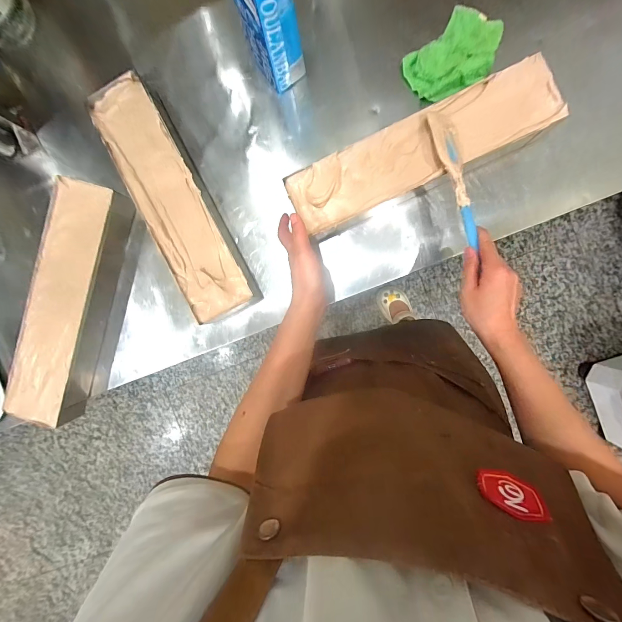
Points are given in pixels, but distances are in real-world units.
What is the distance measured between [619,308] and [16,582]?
9.960 ft

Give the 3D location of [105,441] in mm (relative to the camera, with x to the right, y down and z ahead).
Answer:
(-965, 612, 1459)

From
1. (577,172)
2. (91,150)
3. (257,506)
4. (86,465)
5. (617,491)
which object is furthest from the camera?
(86,465)

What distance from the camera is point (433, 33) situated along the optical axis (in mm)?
520

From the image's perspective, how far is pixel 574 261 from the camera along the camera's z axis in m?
1.242

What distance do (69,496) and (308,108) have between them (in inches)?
76.72

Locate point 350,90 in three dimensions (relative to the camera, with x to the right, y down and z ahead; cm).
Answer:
(7.1, -39.0, 55.1)

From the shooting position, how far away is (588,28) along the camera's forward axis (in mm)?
480

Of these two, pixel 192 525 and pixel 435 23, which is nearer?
pixel 192 525

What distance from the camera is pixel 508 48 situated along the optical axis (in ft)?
1.640

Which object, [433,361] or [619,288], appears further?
[619,288]

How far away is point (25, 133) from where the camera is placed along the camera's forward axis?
0.574 meters

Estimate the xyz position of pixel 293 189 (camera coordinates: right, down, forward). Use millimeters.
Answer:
(-28, -188, 482)

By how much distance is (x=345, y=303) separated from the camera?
1326 mm

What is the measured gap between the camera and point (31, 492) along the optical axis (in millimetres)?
1510

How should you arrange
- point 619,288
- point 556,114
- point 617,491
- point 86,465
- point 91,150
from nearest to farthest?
1. point 617,491
2. point 556,114
3. point 91,150
4. point 619,288
5. point 86,465

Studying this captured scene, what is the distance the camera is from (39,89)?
0.631 meters

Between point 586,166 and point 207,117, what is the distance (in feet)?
2.075

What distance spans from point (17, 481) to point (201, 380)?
1088mm

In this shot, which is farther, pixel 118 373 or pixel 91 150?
pixel 91 150

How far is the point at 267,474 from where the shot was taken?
0.236 m

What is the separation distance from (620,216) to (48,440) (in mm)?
2687

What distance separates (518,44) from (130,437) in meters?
1.821
